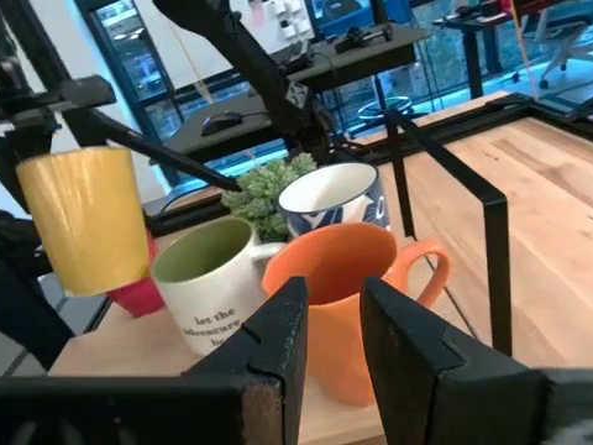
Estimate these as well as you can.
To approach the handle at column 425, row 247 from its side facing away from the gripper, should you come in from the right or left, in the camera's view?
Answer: right
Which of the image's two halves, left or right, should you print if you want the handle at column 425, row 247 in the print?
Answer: right
